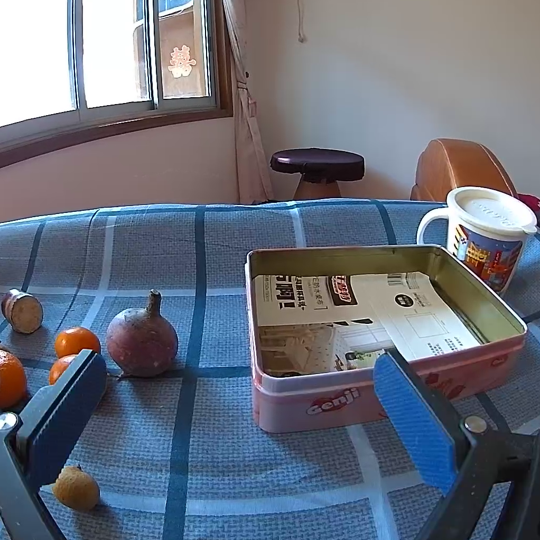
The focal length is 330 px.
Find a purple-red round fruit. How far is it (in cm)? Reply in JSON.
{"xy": [142, 342], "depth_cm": 20.2}
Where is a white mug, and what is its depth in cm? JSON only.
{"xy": [492, 225], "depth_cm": 21.3}
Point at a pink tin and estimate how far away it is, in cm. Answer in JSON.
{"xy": [330, 399], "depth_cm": 15.9}
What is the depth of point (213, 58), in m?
1.937
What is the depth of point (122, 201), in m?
1.526
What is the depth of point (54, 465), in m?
0.062
